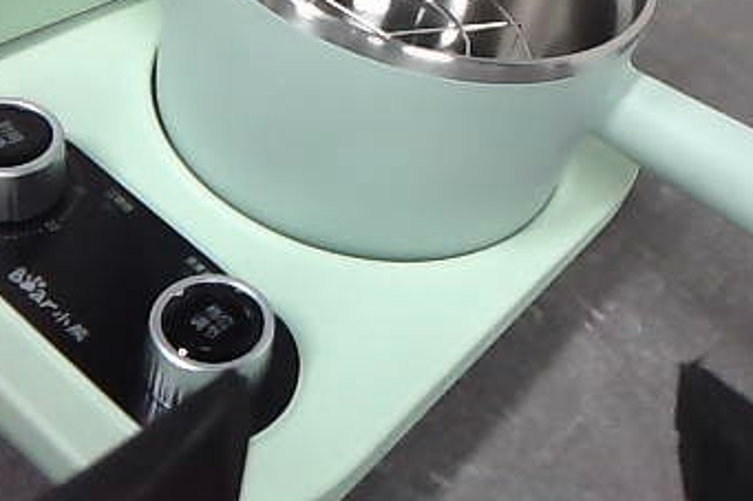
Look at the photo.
For the fingertips to meet the steamer near column 402, row 58, what sideways, vertical and forward/back shift is required? Report lengths in inches. A rough figure will do. Answer: left 1 inch, then up 0 inches, then forward 6 inches
